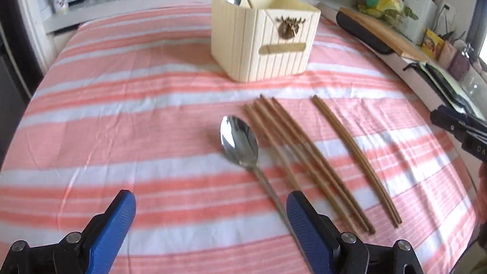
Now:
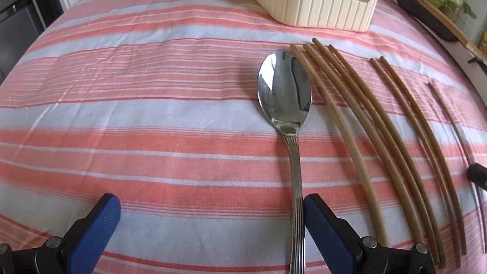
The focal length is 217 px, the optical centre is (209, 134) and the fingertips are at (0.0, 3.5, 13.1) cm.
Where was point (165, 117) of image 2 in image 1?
[173, 169]
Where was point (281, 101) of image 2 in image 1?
[241, 150]
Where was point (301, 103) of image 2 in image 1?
[253, 149]
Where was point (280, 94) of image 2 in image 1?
[239, 146]
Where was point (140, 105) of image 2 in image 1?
[154, 163]
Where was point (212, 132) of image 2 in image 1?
[205, 175]
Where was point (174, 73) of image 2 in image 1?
[170, 137]
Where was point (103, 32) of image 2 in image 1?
[101, 100]
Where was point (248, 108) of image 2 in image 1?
[222, 157]
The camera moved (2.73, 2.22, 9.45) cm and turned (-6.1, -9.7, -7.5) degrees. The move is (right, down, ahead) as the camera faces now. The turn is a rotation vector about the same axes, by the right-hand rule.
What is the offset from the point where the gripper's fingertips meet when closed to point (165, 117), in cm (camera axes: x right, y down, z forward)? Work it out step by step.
In image 1: (173, 169)
Lens distortion: small
Corrected for the turn = (173, 169) rotated by (6.1, 9.7, 7.5) degrees = (208, 143)
Disparity in x = 208 - 165 = 43 px
Pixels from centre = 208 - 209 = -1 px
Depth = (focal length × move right - pixels from centre × move ahead) / disparity = (217 × 2.73 - (-1) × 9.45) / 43 = (592.41 - (-9.45)) / 43 = 601.86 / 43 = 14.0 cm
Right of the camera = (x - centre x) × depth / focal length = (165 - 209) × 14.0 / 217 = -2.8 cm
Down from the camera = (y - centre y) × depth / focal length = (117 - 134) × 14.0 / 217 = -1.1 cm
Offset = (right, down, depth) - fingertips = (-2.8, -1.1, 14.0) - (0.0, 3.5, 13.1) = (-2.8, -4.6, 0.9) cm
Between the fingers? no
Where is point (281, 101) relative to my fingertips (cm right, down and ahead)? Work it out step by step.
In image 1: (241, 150)
Lens distortion: small
Corrected for the turn = (241, 150) rotated by (6.1, 9.7, 7.5) degrees = (279, 134)
Disparity in y = 134 - 101 = 33 px
Pixels from centre = 134 - 134 = 0 px
Depth = (focal length × move down - pixels from centre × move ahead) / disparity = (217 × 2.22 - 0 × 9.45) / 33 = (481.74 - 0) / 33 = 481.74 / 33 = 14.6 cm
Right of the camera ≈ 5.1 cm
Down from the camera ≈ -2.3 cm
Offset = (right, down, depth) - fingertips = (5.1, -2.3, 14.6) - (0.0, 3.5, 13.1) = (5.1, -5.8, 1.5) cm
Between the fingers? no
